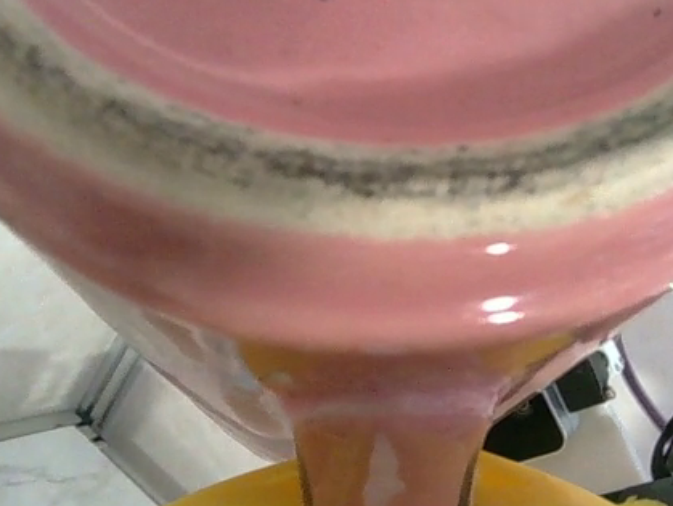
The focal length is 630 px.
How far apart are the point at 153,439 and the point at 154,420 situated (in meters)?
0.024

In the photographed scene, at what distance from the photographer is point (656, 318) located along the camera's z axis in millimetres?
585

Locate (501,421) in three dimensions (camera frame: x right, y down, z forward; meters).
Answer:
(0.064, 0.065, 0.235)

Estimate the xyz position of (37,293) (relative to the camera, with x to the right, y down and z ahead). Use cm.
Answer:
(-29.4, 4.1, 64.4)

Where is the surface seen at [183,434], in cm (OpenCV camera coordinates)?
(-18.7, 22.4, 78.0)

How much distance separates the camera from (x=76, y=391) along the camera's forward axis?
793 millimetres

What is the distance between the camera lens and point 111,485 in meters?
0.685

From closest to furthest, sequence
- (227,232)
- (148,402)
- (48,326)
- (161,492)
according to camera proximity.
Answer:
(227,232)
(48,326)
(161,492)
(148,402)

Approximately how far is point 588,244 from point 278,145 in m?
0.024

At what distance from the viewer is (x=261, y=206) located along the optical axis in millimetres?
44

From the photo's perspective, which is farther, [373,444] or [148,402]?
[148,402]

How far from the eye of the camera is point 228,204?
44 millimetres

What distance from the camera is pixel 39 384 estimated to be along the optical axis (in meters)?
0.730

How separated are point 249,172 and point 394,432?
26mm

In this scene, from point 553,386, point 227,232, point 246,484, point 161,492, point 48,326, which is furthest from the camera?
point 161,492

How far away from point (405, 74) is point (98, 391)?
83.6 cm

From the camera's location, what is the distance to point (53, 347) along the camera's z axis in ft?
2.339

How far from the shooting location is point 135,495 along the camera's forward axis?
69.2 cm

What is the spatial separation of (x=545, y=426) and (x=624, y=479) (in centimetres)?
3.6

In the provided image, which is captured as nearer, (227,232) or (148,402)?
(227,232)

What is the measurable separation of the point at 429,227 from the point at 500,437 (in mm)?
214

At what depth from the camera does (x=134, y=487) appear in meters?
0.701

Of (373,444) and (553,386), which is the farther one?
(553,386)
